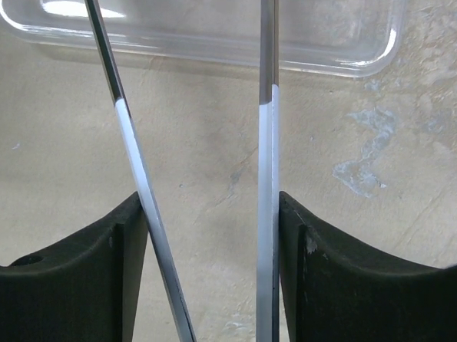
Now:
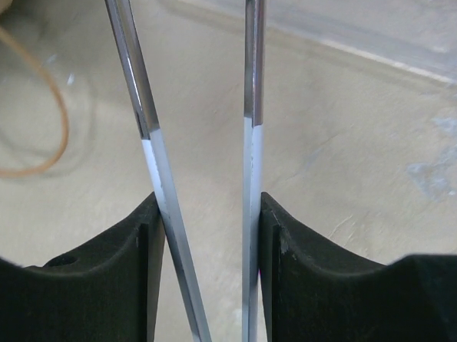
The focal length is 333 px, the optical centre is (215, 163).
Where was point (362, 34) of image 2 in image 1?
[257, 41]
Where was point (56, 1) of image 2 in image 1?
out of view
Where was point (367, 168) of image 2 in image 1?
[293, 178]
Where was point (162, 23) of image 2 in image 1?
[47, 72]
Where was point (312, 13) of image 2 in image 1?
[201, 29]
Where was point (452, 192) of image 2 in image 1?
[384, 185]
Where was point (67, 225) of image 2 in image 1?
out of view
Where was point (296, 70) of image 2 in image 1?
[197, 92]
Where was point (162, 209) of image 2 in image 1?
on the gripper
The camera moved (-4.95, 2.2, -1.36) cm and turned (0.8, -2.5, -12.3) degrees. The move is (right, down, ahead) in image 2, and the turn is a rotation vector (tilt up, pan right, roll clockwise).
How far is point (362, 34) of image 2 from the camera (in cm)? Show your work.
In image 1: (257, 41)
Lens distortion: small
Corrected for the turn = (257, 41) rotated by (-0.8, 2.5, 12.3) degrees = (296, 59)
Parallax in x = 296 − 362 = -66 px
Pixels from centre = 296 − 215 = 81 px
Depth = (focal length × move right − pixels from centre × move ahead) / parallax = (333 × (-4.95) − 81 × (-1.36)) / (-66) = (-1648.35 − (-110.16)) / (-66) = -1538.19 / (-66) = 23.3 cm
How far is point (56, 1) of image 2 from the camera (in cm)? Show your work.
In image 1: out of view, so can't triangulate
Depth ≈ 24.5 cm
